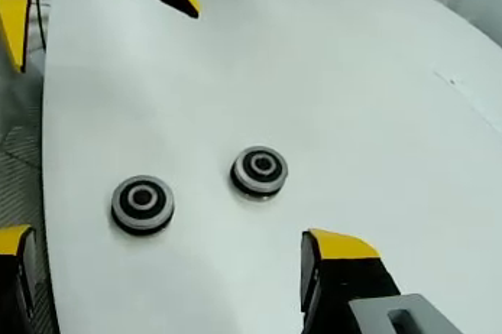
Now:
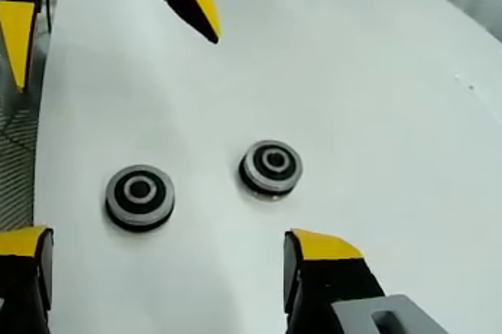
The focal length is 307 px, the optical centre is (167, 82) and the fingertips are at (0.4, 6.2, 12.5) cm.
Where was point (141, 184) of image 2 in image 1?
[143, 192]
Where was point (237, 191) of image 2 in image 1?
[230, 194]
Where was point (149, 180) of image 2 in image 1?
[150, 188]
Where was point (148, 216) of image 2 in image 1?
[151, 221]
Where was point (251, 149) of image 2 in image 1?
[240, 155]
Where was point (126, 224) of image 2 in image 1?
[131, 229]
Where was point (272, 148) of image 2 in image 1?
[260, 153]
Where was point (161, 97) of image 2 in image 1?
[154, 109]
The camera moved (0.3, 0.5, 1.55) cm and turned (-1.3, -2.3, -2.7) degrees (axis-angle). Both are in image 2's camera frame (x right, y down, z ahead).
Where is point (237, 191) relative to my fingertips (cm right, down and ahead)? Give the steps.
In image 1: (230, 194)
Lens distortion: small
With the camera's turn undone = (230, 194) rotated by (1.3, 2.3, 2.7) degrees = (237, 190)
Disparity in y = 190 − 191 = -1 px, too small to triangulate
Estimated depth ≈ 19.6 cm
Right of the camera ≈ 4.8 cm
Down from the camera ≈ 7.5 cm
Offset = (right, down, depth) − fingertips = (4.8, 7.5, 19.6) − (0.4, 6.2, 12.5) = (4.4, 1.3, 7.1) cm
Between the fingers? no
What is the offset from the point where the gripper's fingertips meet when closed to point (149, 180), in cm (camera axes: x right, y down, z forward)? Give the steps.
In image 1: (150, 188)
Lens distortion: small
With the camera's turn undone = (150, 188) rotated by (1.3, 2.3, 2.7) degrees = (158, 179)
Disparity in x = 158 − 149 = 9 px, too small to triangulate
Estimated depth ≈ 18.1 cm
Right of the camera ≈ -1.1 cm
Down from the camera ≈ 6.0 cm
Offset = (right, down, depth) − fingertips = (-1.1, 6.0, 18.1) − (0.4, 6.2, 12.5) = (-1.5, -0.2, 5.6) cm
Between the fingers? no
